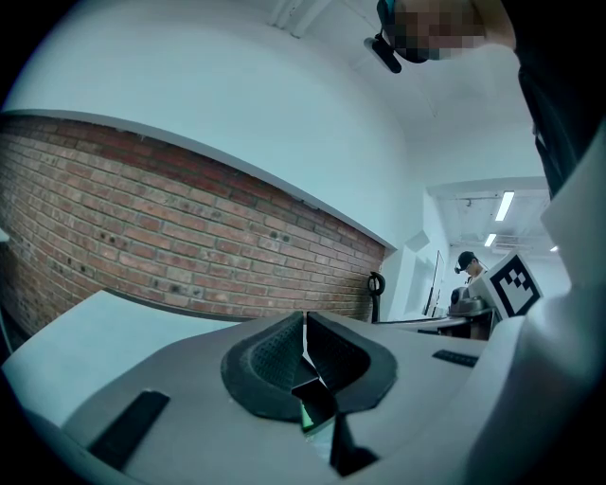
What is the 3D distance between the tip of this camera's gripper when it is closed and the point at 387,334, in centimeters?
6.0

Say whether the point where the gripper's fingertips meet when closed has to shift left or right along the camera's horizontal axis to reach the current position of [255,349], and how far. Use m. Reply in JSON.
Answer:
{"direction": "left", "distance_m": 0.031}

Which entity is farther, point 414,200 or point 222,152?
point 414,200

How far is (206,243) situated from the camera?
539 mm

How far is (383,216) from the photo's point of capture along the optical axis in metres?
1.006

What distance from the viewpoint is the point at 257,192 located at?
0.644 meters

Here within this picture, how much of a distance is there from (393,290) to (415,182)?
1.108m

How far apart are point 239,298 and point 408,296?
5.353 ft

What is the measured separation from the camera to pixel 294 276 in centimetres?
77.1

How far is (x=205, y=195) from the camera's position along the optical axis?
0.523m

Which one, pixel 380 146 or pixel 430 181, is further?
pixel 430 181

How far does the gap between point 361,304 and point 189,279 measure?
1.227 metres

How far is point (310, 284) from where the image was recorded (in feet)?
2.727

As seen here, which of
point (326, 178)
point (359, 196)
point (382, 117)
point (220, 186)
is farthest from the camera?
point (382, 117)

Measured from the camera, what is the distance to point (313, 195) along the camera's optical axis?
2.156ft

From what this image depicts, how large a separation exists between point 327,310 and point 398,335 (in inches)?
37.83

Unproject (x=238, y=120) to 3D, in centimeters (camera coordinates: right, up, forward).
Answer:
(-26.3, 48.7, 44.3)

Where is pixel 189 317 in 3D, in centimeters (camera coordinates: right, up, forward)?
(-45.3, -30.4, 44.0)

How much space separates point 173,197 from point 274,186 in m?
0.460

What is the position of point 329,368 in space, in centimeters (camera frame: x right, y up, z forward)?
(1.6, -7.9, 7.2)

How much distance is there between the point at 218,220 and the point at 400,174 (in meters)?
1.608

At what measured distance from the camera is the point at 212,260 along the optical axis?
55.3 cm

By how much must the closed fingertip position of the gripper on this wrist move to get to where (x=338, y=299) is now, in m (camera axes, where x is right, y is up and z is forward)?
(0.242, -0.367, 0.861)

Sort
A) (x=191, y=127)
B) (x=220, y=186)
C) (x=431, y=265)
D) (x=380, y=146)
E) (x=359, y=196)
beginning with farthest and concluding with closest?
(x=431, y=265), (x=380, y=146), (x=359, y=196), (x=220, y=186), (x=191, y=127)

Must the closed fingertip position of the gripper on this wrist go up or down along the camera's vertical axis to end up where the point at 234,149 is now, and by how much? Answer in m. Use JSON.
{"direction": "up", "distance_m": 0.402}

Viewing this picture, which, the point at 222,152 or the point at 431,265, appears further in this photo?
the point at 431,265

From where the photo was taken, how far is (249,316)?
2.103 ft
